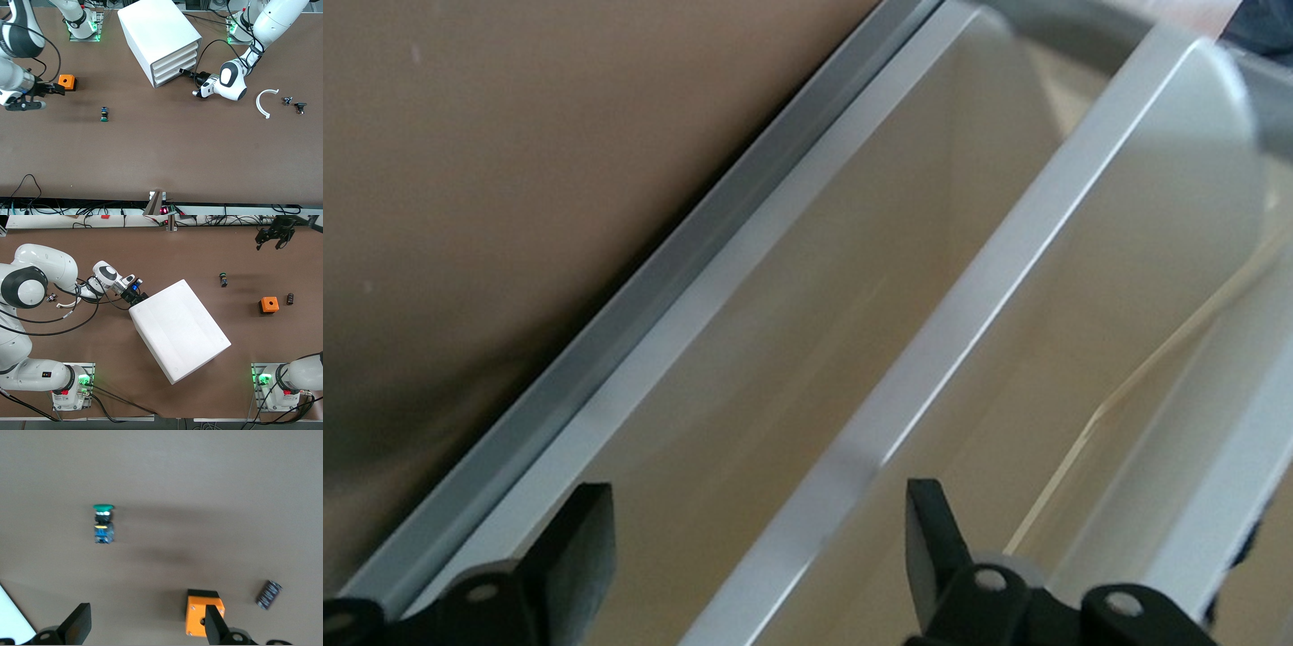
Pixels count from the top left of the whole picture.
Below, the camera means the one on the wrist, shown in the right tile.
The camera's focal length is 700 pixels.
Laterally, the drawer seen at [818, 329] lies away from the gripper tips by 15mm right.
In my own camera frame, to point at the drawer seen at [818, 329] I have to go up.
